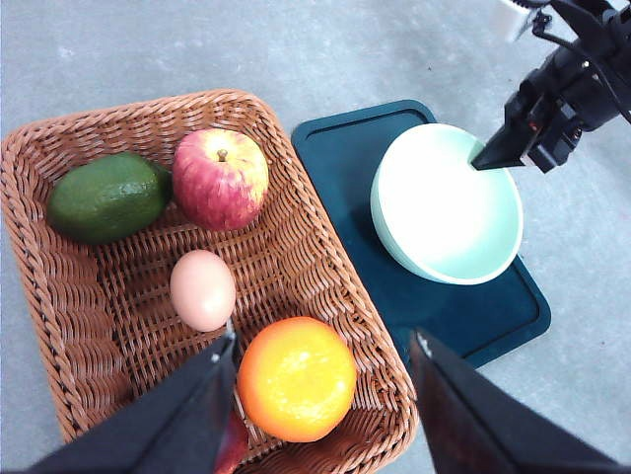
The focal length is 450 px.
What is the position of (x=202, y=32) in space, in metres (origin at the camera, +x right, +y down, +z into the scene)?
(-0.130, -0.212, 0.467)

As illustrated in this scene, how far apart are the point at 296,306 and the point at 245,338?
0.046 meters

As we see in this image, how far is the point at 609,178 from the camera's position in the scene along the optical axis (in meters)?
0.529

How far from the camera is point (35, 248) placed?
27.5 centimetres

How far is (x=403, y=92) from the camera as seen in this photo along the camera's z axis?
1.652ft

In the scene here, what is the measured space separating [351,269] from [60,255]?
7.75 inches

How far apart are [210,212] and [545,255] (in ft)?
1.104

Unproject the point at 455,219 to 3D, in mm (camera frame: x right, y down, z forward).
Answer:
(120, -16, 420)

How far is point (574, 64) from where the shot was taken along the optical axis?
12.70 inches

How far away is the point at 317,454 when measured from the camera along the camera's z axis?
0.948 feet

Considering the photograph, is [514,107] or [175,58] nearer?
[514,107]

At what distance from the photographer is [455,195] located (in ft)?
1.382

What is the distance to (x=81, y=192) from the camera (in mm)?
296

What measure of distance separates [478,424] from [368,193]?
0.359 meters

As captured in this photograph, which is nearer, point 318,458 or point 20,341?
point 318,458

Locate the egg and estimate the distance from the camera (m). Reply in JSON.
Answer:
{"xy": [202, 288], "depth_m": 0.306}

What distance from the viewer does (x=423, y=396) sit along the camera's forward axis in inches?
4.38

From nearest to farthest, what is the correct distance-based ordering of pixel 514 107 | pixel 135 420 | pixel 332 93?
pixel 135 420 → pixel 514 107 → pixel 332 93
